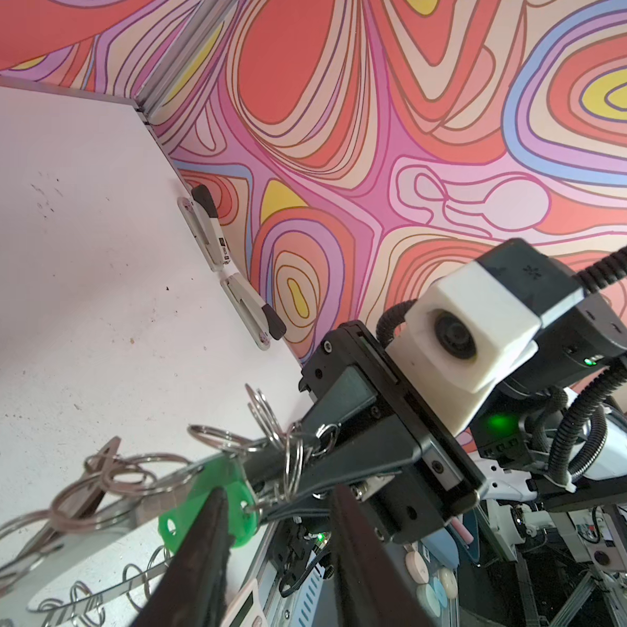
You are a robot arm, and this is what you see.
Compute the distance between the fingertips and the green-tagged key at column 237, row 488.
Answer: 2.1 centimetres
